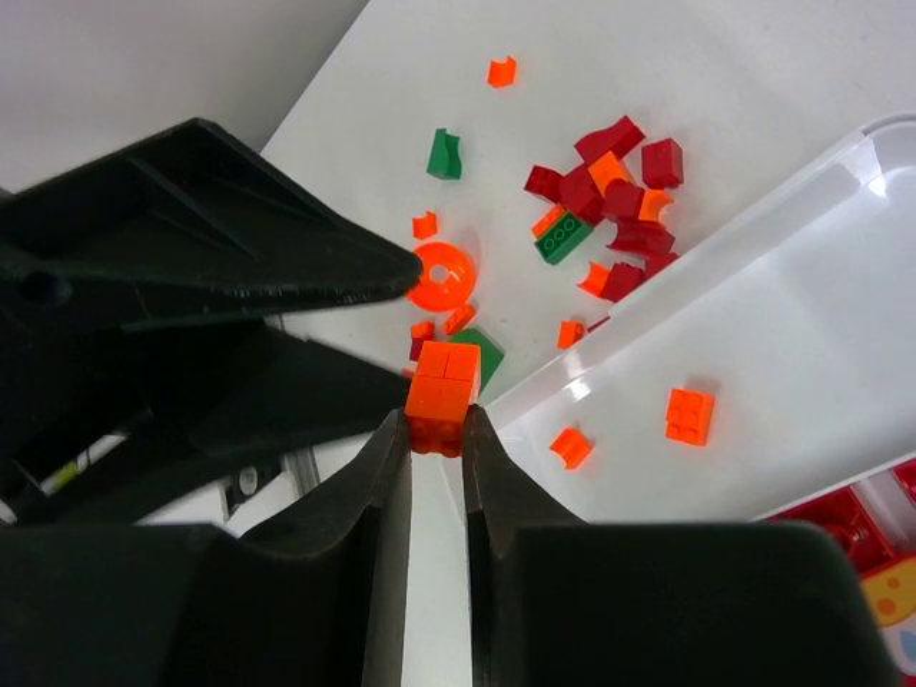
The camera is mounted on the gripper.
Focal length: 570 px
Operator: Need to know how long the small orange brick at (441,384) is before moving on. A rough figure will do. Say it as you would aloud.
Robot: three centimetres
Operator: Which is nearer in depth, the small orange brick at (441,384) or the white tray at (802,272)?
Robot: the small orange brick
Operator: 3.1 centimetres: is the small orange brick at (441,384) wider than that? Return a boolean.
Robot: false
